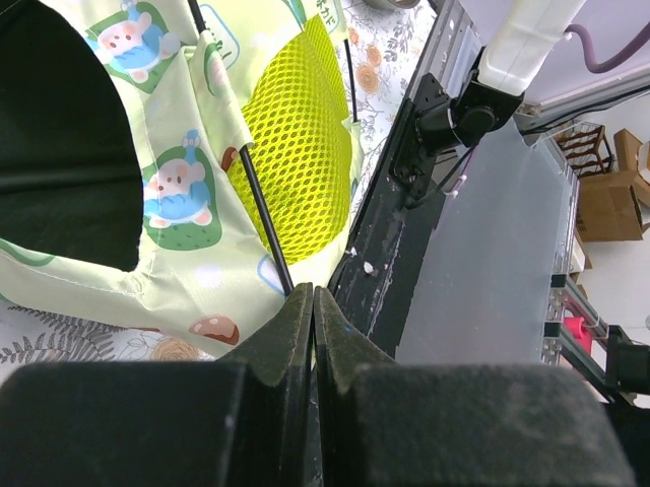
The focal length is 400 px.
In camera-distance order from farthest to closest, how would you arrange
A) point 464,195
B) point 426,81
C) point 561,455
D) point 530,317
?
1. point 530,317
2. point 464,195
3. point 426,81
4. point 561,455

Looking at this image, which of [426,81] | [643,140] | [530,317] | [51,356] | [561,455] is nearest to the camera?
[561,455]

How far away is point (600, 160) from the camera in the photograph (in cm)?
217.4

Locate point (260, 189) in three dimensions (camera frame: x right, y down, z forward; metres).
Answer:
(-0.023, -0.023, 0.161)

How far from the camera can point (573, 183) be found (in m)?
0.940

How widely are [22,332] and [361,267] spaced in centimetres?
32.8

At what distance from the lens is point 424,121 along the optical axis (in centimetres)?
54.1

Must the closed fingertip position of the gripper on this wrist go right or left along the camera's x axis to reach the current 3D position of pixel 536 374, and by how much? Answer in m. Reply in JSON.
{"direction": "right", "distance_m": 0.020}

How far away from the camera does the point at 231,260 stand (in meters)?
0.157

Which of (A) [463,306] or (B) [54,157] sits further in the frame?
(A) [463,306]

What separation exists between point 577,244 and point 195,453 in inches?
90.95

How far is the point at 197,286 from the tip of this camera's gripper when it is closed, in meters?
0.044

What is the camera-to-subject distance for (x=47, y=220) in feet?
0.906

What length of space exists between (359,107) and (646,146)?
7.875ft

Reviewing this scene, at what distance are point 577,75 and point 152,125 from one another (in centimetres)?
79.9

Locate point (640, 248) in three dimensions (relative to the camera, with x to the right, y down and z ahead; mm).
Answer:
(1648, 5, 2005)

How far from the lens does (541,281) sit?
0.776m

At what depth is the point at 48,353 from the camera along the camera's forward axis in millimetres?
272

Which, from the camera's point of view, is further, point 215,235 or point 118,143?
point 118,143

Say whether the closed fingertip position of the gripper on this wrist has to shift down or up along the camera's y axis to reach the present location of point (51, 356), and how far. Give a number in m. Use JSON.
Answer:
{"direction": "down", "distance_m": 0.058}

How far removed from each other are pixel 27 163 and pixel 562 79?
831mm

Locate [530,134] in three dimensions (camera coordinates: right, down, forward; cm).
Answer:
(43.4, -22.9, 80.2)

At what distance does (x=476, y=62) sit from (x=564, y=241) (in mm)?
577

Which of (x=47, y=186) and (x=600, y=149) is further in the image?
(x=600, y=149)

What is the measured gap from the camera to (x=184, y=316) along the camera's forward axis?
152mm

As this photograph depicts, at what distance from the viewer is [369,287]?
1.567 feet

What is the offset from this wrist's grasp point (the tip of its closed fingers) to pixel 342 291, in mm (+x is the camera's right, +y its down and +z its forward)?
(31, 32, 303)
